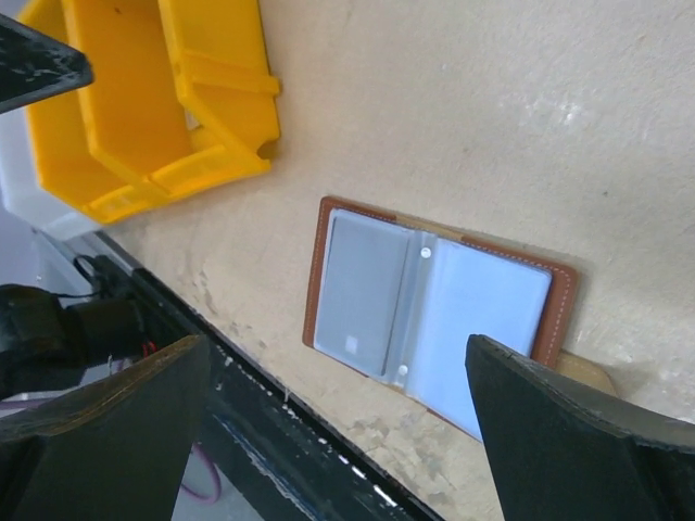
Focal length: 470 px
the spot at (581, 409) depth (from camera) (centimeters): 8.6
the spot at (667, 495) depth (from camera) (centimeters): 5.8
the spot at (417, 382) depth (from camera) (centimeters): 26.6
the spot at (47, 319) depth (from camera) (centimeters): 38.1
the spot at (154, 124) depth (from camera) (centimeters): 35.8
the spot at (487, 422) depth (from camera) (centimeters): 12.8
